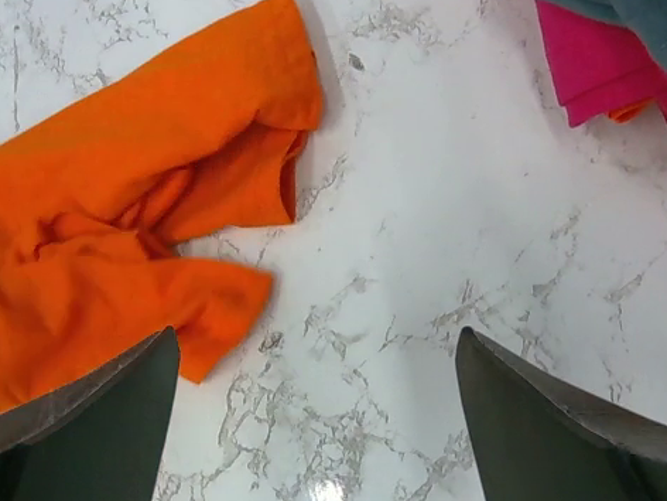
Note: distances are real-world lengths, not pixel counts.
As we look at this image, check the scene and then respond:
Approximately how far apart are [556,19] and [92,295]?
0.23 meters

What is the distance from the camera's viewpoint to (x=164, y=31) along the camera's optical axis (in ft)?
1.17

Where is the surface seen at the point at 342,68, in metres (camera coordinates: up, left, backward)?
(0.096, -0.005, -0.295)

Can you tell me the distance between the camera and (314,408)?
24.2 centimetres

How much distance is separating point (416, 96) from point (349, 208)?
6.4cm

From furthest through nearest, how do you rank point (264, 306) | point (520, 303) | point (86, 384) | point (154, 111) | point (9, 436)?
point (154, 111)
point (264, 306)
point (520, 303)
point (86, 384)
point (9, 436)

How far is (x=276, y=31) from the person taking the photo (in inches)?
11.21

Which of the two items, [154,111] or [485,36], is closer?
[485,36]

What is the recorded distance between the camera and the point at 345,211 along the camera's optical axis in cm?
26.7

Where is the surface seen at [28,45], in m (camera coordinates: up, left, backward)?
(0.151, 0.225, -0.406)

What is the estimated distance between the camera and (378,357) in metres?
0.24

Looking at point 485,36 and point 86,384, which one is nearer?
point 86,384

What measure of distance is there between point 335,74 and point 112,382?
0.749ft

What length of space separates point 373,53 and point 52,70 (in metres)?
0.24

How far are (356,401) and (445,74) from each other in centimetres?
16.1

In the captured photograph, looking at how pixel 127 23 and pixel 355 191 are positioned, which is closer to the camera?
pixel 355 191

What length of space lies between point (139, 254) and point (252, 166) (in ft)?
0.23

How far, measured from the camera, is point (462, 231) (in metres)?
0.24

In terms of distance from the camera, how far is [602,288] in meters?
0.22

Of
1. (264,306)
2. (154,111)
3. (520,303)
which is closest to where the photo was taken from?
(520,303)

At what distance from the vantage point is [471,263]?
23.8cm

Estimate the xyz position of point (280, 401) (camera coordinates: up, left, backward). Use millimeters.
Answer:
(-68, 24, -249)

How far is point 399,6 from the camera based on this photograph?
0.29m
